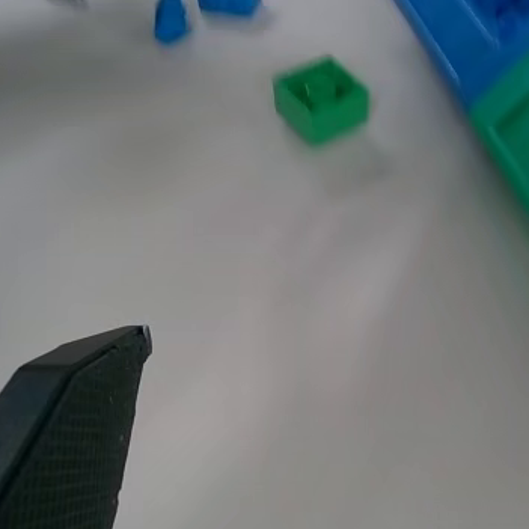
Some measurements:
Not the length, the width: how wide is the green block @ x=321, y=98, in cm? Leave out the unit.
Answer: 3.8
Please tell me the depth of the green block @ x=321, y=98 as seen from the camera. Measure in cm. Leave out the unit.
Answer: 26.4
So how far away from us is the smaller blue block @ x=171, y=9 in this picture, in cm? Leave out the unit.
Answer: 30.6
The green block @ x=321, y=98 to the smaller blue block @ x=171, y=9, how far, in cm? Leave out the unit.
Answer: 10.8
